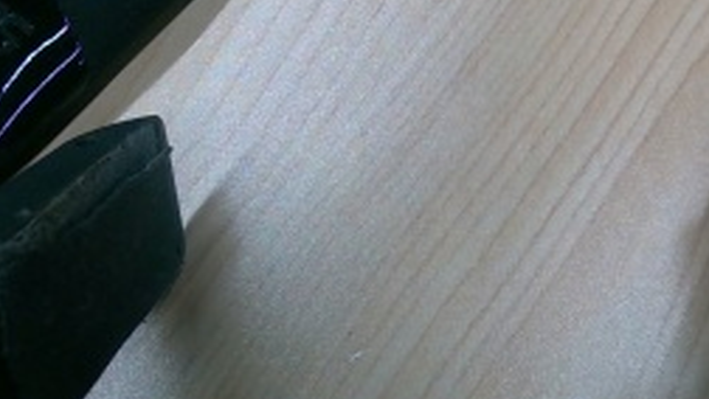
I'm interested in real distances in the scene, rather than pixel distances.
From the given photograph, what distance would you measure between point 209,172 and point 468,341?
0.049m

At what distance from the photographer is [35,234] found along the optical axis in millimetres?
61

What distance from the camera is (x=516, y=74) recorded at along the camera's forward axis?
103 millimetres

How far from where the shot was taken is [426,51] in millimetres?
106

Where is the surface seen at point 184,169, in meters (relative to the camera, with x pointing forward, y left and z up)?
(0.105, 0.027, 0.005)

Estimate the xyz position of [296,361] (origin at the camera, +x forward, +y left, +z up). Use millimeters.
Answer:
(93, 8, -23)

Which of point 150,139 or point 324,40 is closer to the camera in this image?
point 150,139

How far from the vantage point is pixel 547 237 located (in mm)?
93

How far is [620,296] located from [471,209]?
0.026m

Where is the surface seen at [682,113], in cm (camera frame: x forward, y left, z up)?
(9.7, -5.6, 1.4)

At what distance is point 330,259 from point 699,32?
7.7 centimetres

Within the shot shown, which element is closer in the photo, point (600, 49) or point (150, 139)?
point (150, 139)

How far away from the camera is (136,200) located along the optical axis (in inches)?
3.05

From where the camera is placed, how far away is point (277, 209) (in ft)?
0.330

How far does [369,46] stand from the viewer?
10.8 centimetres

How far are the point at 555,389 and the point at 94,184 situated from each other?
0.066 metres

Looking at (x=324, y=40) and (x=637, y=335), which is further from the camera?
(x=324, y=40)

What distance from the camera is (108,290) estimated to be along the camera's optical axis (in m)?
0.073

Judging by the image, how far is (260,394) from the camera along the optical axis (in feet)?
0.302

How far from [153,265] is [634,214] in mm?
70
